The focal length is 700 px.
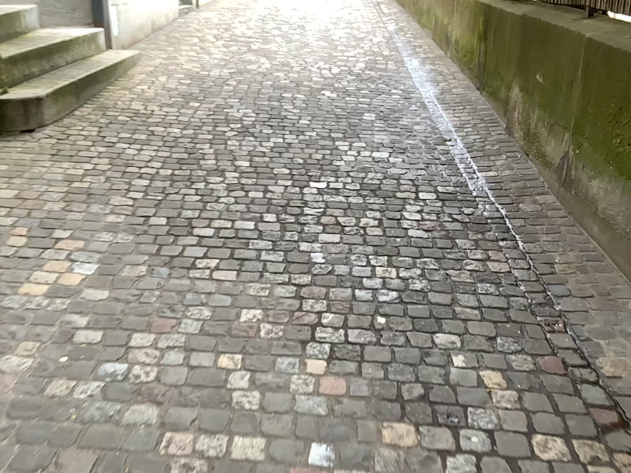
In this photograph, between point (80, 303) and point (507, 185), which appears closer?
point (80, 303)

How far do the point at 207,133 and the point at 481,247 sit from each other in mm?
2183

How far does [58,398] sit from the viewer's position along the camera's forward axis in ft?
6.79

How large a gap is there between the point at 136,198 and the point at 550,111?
7.62 ft

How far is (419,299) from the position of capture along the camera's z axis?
2743 millimetres

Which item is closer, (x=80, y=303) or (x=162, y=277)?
(x=80, y=303)

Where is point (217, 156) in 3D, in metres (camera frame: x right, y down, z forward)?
(-0.59, -0.48, 4.23)

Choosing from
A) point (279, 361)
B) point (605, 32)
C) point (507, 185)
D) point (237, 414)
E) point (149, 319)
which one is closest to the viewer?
point (237, 414)

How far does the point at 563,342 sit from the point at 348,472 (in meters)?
1.07

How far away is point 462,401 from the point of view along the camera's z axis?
215 centimetres

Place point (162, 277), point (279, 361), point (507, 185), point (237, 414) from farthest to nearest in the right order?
point (507, 185) → point (162, 277) → point (279, 361) → point (237, 414)

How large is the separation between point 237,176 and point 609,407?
2410 millimetres

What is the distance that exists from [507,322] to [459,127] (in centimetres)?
265

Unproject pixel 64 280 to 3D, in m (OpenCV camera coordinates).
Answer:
(-0.98, 0.17, 2.73)

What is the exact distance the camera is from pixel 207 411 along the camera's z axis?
2041 mm

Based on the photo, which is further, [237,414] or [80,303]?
[80,303]

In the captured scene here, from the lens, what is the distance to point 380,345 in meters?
2.43

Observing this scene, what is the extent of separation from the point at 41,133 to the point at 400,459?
3464mm

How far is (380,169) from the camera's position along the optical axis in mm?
4145

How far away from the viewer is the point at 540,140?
4.12 m

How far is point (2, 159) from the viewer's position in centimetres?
396

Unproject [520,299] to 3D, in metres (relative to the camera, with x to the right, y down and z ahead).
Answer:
(0.82, 0.25, 2.77)

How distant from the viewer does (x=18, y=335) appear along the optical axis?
236 cm
